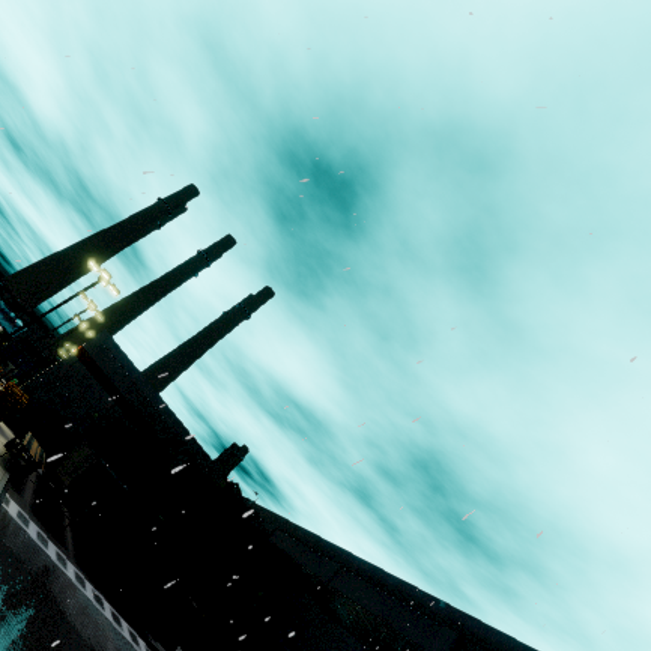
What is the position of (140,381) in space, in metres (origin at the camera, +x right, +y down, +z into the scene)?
(-18.08, 5.02, 49.55)

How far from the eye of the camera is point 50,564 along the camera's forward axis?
23344mm

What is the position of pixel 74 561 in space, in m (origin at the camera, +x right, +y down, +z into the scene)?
(-13.54, 12.56, 28.53)

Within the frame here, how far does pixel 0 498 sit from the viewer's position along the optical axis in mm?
24057

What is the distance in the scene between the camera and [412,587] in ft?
91.5

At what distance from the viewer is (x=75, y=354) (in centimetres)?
4716

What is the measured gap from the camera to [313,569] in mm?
35328

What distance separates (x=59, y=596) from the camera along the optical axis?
68.5ft

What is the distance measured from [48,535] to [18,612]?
13329 mm

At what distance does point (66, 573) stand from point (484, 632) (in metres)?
19.7

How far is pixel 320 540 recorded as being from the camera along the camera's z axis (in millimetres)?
37166

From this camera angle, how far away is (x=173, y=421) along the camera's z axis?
50635mm

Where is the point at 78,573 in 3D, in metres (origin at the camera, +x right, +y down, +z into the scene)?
(-12.62, 12.54, 27.14)

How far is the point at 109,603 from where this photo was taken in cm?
2820
